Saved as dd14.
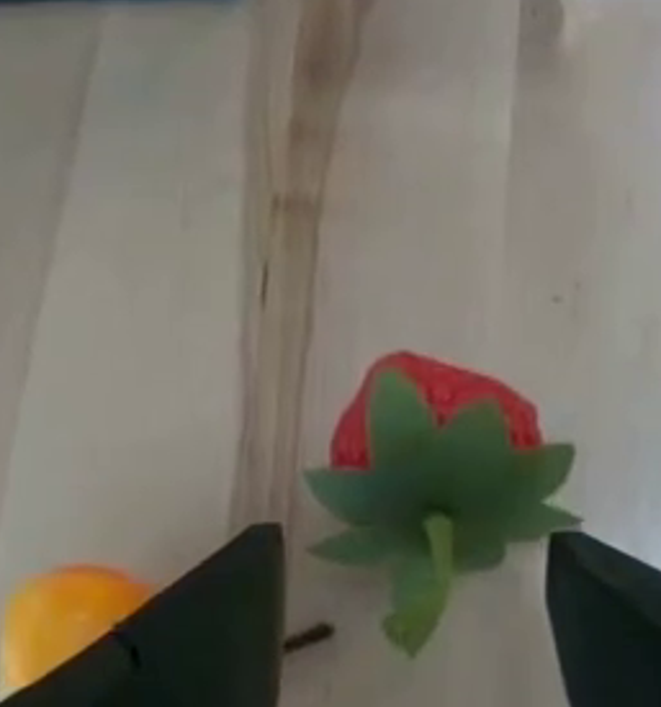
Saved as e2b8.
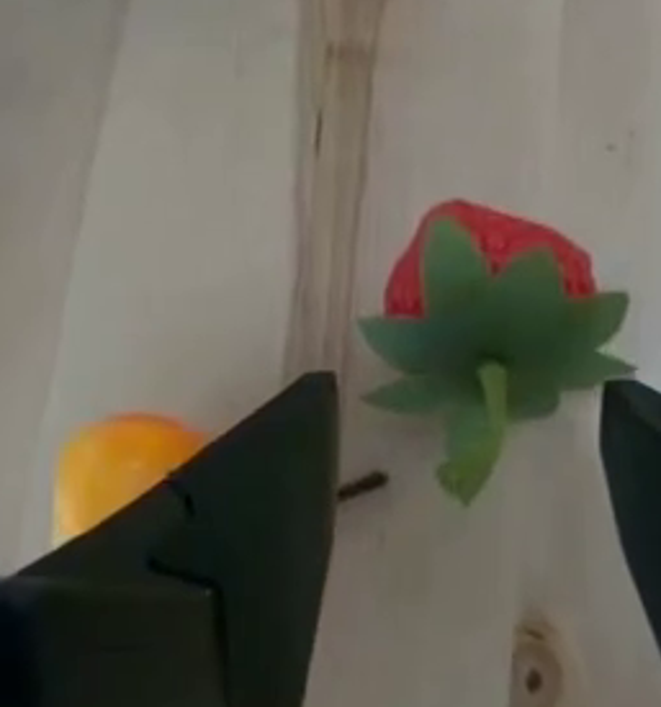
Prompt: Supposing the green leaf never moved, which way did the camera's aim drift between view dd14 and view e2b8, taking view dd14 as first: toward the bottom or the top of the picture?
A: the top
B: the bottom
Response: B

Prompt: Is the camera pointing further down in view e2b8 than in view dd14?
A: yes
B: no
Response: A

